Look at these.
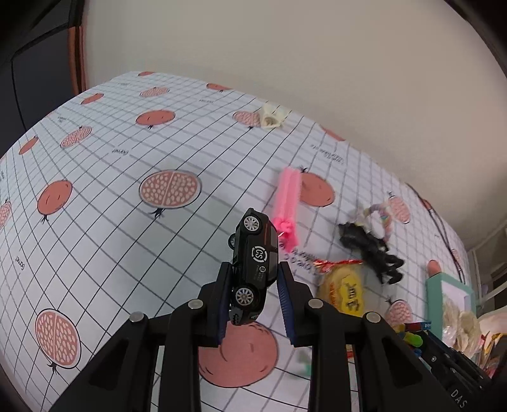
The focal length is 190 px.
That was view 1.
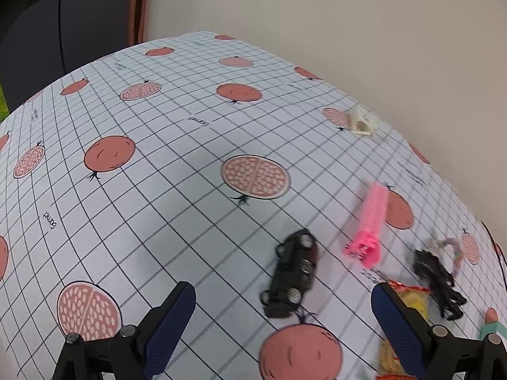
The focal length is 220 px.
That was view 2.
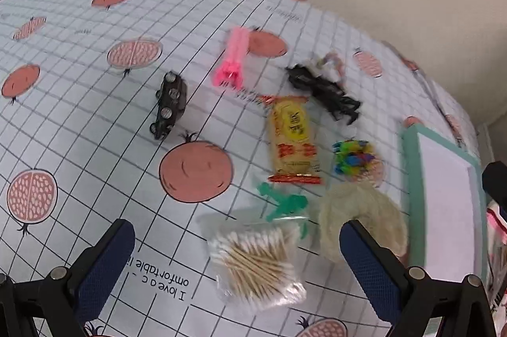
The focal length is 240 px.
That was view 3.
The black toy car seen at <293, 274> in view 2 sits 0.156 m from the camera.
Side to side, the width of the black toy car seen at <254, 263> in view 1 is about 0.027 m.
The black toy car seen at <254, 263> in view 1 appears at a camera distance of 0.108 m.
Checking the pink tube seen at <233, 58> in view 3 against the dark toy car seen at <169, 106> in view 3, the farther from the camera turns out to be the pink tube.
